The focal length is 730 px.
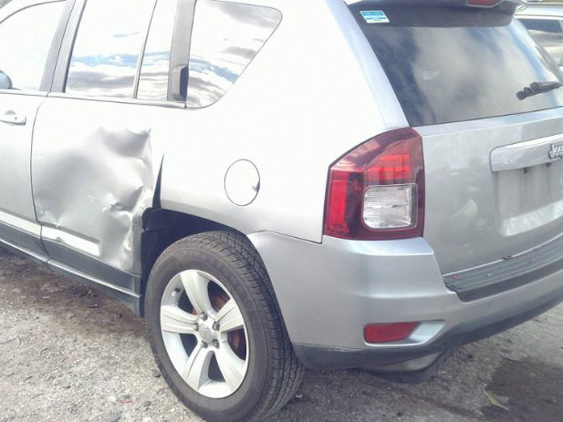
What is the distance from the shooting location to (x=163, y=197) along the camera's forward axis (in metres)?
3.05

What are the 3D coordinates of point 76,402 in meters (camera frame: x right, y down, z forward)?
(-0.95, 0.88, 3.29)

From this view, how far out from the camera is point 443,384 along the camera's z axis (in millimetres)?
3648

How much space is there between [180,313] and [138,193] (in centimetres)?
56

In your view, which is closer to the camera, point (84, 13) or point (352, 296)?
point (352, 296)

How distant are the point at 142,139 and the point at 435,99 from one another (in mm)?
1247

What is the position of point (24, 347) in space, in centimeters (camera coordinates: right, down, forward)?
(-137, 73, 378)

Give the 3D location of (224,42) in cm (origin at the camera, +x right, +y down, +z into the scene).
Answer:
(-24, -70, 300)

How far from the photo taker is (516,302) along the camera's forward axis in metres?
2.89

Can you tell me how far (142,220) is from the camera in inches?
125

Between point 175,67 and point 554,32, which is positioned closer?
point 175,67

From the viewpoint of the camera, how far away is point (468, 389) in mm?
3606

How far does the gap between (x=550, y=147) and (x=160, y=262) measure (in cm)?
170

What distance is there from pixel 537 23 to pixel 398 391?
424 cm

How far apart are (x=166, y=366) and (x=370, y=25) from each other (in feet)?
5.60

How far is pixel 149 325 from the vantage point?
3.26 metres

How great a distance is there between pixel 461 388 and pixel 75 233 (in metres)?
2.04

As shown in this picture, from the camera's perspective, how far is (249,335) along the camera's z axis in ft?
9.30

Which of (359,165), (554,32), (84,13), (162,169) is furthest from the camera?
(554,32)

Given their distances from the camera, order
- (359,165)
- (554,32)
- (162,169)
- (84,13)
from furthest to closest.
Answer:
(554,32) → (84,13) → (162,169) → (359,165)

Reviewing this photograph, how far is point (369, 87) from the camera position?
8.54 feet

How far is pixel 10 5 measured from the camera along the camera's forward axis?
423cm

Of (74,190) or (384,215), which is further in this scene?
(74,190)
